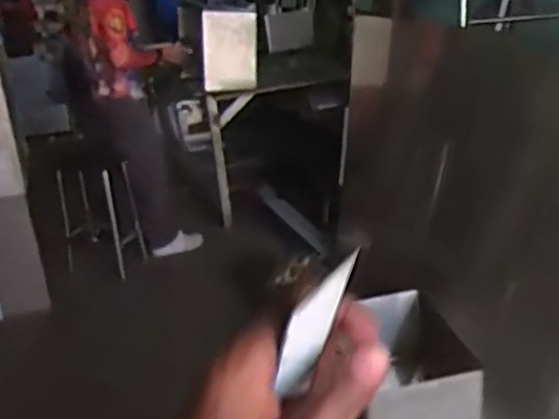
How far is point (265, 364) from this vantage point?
0.885 ft

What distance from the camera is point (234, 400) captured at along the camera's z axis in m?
0.260

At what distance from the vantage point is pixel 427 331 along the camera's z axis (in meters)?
2.254

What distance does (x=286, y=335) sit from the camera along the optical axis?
0.260m

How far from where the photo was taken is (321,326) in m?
0.266

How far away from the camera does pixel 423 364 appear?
2.278m

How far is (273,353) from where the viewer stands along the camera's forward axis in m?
0.272

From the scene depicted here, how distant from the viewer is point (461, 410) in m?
1.948

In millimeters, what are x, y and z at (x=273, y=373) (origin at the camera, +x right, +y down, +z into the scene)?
(-1, 67, 275)

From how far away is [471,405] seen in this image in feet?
6.412

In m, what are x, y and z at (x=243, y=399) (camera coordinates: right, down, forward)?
(-0.013, 0.073, 0.262)

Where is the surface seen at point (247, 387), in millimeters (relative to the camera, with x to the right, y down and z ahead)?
(-12, 69, 264)
